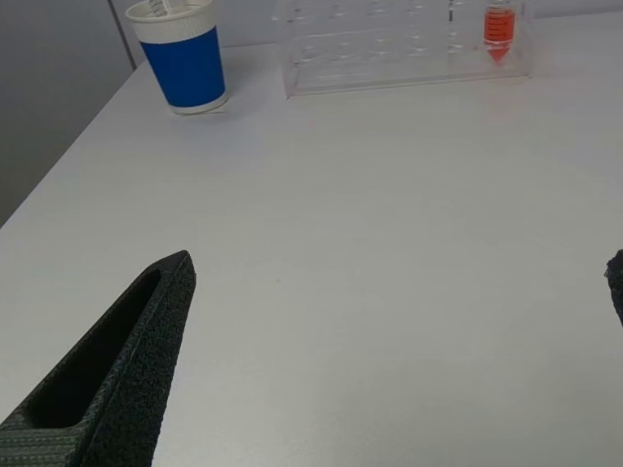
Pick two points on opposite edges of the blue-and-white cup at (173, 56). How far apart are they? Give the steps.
Actual span ≈ 6.4 cm
Opposite edges: (149, 61), (218, 47)
Span in pixels = √((218 − 149)² + (61 − 47)²) = 70 px
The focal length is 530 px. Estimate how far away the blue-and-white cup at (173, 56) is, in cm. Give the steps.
Depth = focal length × actual span / span in pixels = 530 × 6.4 / 70 = 48.5 cm
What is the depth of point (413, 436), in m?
0.232
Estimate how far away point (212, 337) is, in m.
0.289
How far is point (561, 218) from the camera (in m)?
0.338
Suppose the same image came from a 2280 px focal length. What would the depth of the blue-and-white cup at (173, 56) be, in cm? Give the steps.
Depth = focal length × actual span / span in pixels = 2280 × 6.4 / 70 = 208.5 cm
